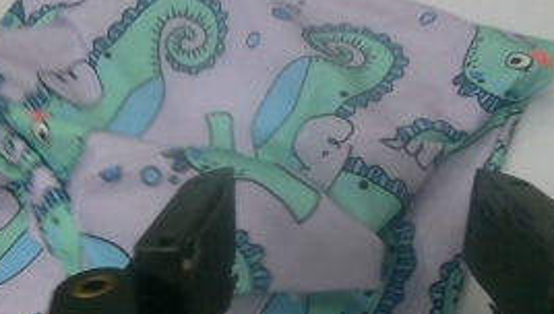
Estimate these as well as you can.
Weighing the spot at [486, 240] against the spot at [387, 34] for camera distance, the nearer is the spot at [486, 240].
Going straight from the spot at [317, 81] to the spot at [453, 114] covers 2 inches.
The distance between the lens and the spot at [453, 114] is 6 inches.
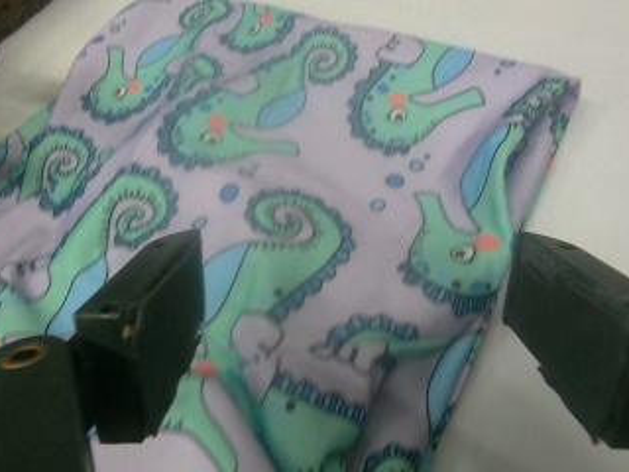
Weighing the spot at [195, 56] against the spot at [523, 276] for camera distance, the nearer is the spot at [523, 276].
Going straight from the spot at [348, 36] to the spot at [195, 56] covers 4 inches.
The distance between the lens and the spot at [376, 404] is 5 inches.
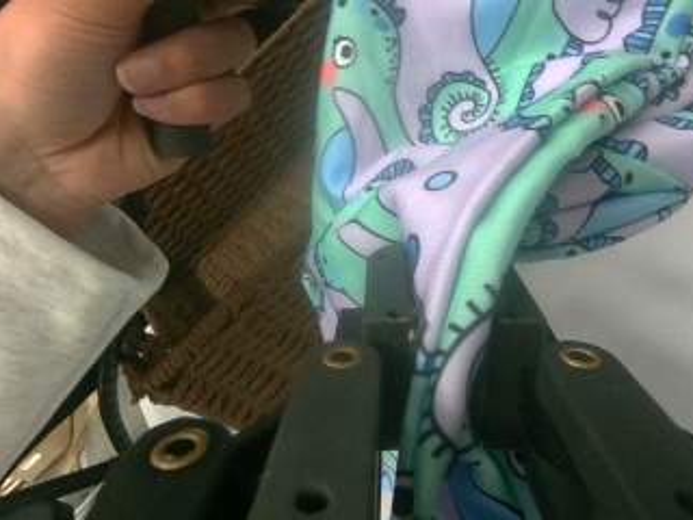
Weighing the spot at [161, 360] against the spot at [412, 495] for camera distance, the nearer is the spot at [412, 495].
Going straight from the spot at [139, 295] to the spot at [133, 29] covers 5 inches.
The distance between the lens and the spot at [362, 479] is 2 inches.
